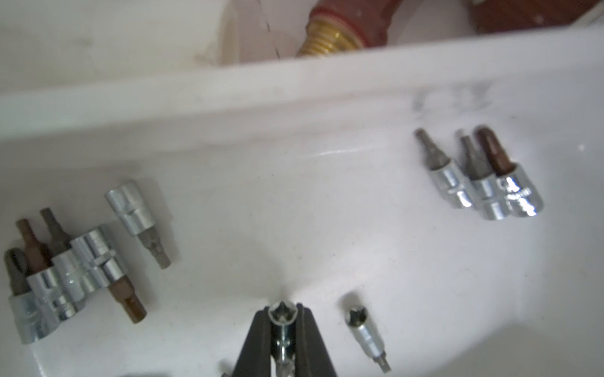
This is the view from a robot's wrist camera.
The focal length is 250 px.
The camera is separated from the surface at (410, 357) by 126 millimeters.
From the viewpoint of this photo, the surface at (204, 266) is 101 millimeters away.
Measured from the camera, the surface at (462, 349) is 130 millimeters away.
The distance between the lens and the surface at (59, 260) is 84 millimeters.
